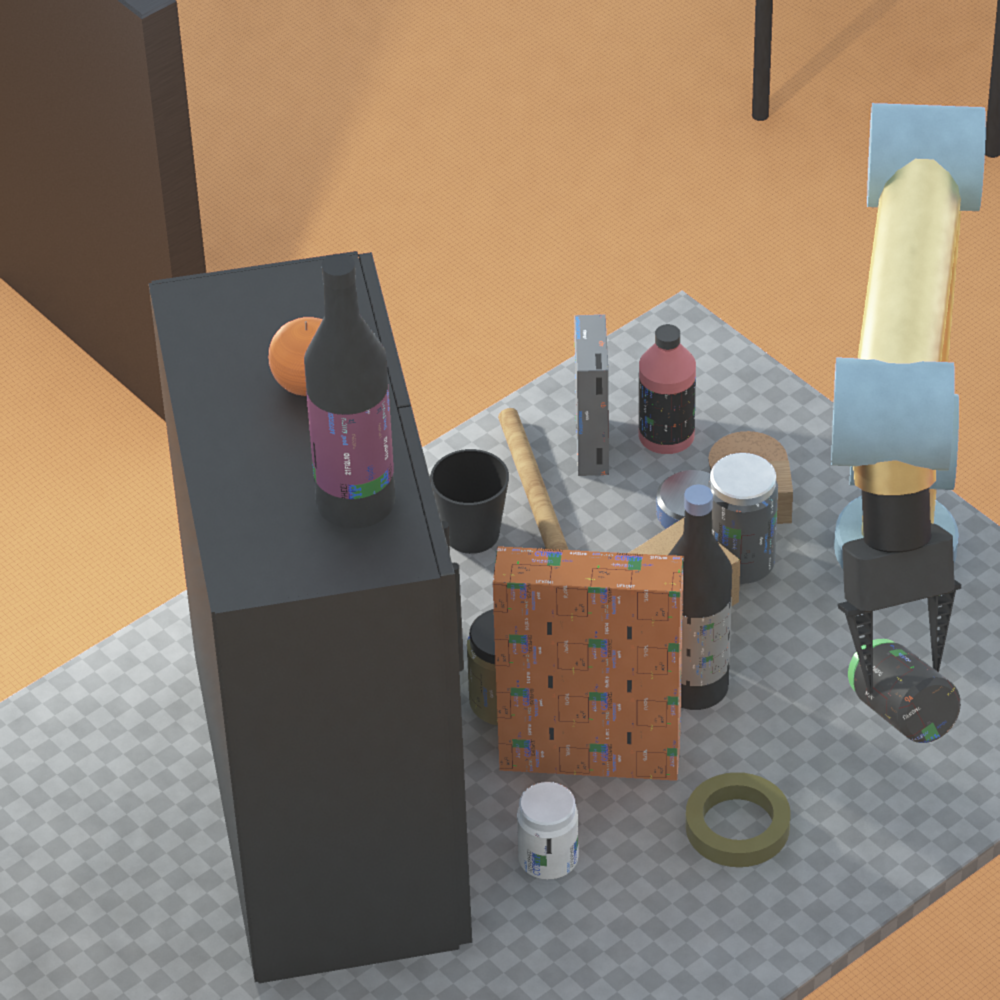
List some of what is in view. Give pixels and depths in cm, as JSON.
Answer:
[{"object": "box", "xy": [591, 394], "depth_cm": 420.2}]

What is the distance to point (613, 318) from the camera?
5574mm

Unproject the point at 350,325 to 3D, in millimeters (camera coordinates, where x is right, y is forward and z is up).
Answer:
(-136, 3303, 158)

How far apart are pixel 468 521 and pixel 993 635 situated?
23.97 inches

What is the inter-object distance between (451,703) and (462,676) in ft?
1.77

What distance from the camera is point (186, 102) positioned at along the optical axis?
4.98m

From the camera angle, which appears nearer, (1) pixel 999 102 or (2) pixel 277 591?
(2) pixel 277 591

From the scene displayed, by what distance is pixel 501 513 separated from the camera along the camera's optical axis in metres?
4.19

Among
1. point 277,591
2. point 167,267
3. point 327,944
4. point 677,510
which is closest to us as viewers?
point 277,591

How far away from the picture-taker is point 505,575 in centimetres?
377.2

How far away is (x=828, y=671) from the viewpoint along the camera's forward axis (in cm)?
407.1

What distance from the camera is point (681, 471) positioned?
425.0cm

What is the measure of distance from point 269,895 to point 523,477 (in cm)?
76.8

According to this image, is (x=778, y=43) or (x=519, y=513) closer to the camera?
(x=519, y=513)

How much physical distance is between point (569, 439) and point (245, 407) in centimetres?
83.5

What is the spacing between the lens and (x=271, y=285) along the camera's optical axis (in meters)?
3.70

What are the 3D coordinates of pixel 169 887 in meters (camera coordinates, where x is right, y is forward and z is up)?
(-0.352, 3.877, -0.413)

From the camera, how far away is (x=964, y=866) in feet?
12.71
